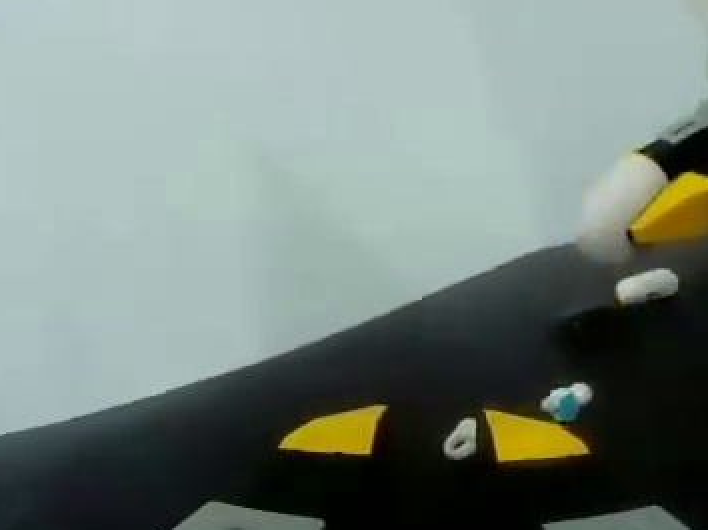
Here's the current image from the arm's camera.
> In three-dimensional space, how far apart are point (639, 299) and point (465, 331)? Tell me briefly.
Point (639, 299) and point (465, 331) sit about 18.5cm from each other.
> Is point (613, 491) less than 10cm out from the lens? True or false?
true
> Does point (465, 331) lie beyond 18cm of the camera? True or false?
true
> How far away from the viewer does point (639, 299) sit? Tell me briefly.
The z-distance from the camera to point (639, 299) is 30.0cm.
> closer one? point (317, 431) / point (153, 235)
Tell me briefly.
Between point (317, 431) and point (153, 235), the one closer to the camera is point (317, 431).
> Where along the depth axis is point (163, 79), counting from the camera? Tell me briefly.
The depth of point (163, 79) is 57.7cm.
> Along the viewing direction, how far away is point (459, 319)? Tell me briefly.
The estimated depth of point (459, 319) from the camera is 49.5cm.
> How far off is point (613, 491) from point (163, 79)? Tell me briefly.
The straight-line distance between point (163, 79) and point (613, 491) is 70.8cm.
